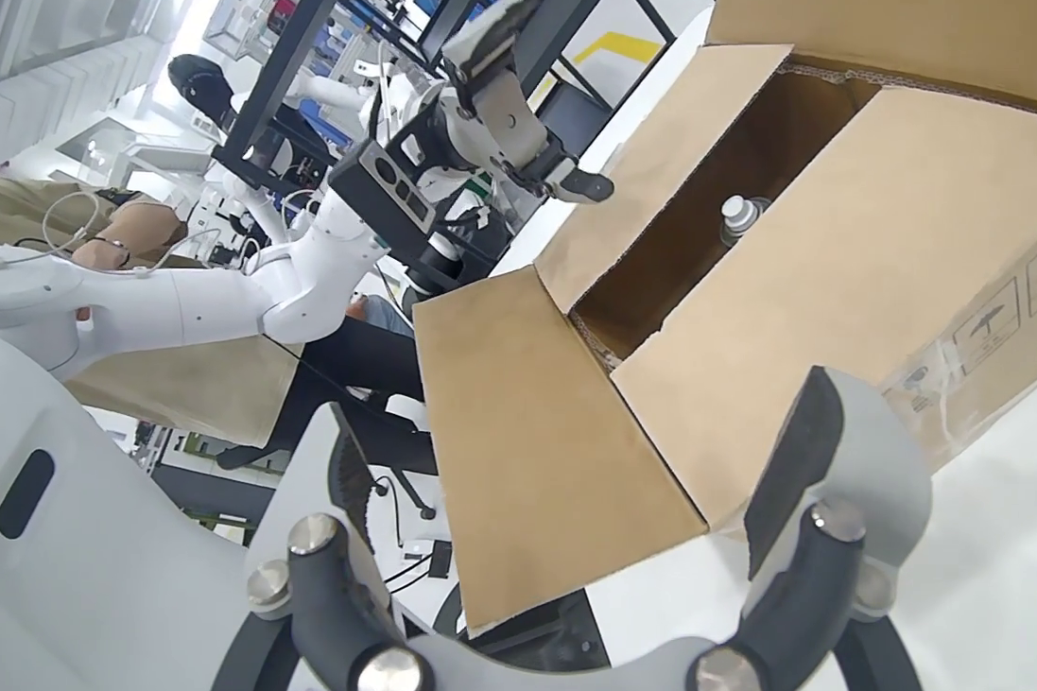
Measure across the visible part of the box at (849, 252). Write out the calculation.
True size ≈ 32.4 cm
Edges: (658, 106), (1027, 389)
Size in the image = √((1027 - 658)² + (389 - 106)²) = 465 px
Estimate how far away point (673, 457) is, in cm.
24.1
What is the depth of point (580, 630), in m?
0.792
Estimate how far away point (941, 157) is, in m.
0.199
